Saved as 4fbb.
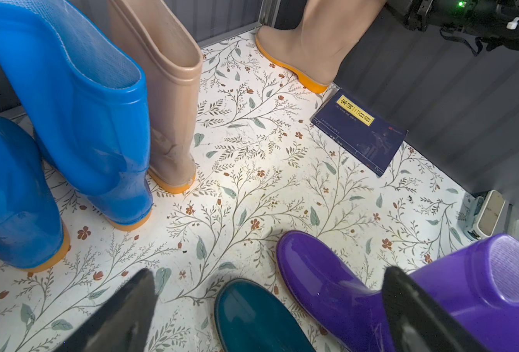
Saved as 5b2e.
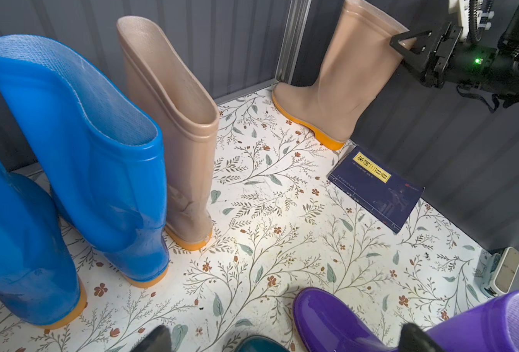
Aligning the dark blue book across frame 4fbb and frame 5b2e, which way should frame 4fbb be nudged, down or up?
Down.
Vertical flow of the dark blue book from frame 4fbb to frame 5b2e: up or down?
Down.
